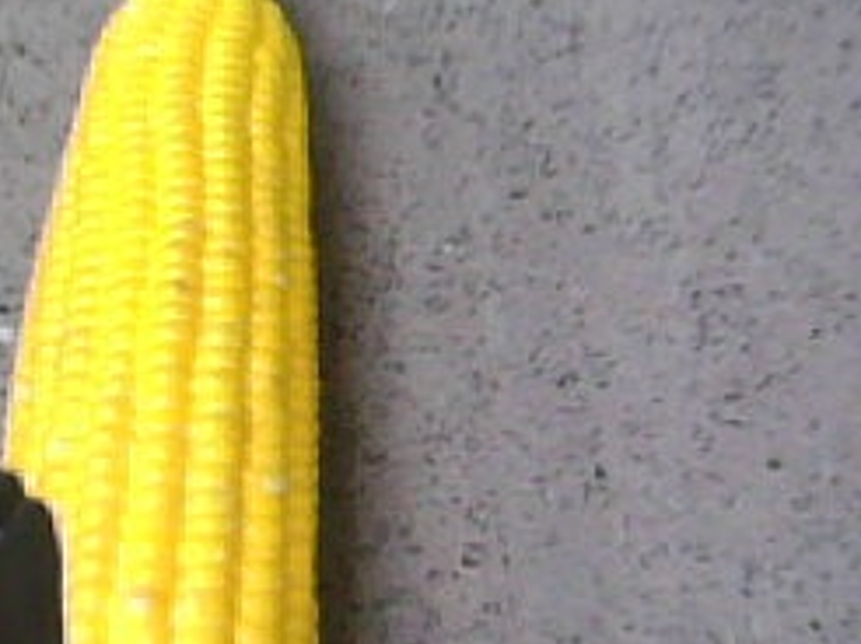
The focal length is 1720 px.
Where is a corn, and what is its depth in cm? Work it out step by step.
Pixel: (166, 358)
Edges: (15, 385), (316, 385)
Size in the image = 316 - 15 = 301 px
Real size ≈ 4.7 cm
Depth = focal length × real size / size in the image = 1720 × 4.7 / 301 = 26.9 cm
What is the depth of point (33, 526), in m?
0.110
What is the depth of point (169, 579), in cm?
24.6
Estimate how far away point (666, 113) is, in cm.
34.8
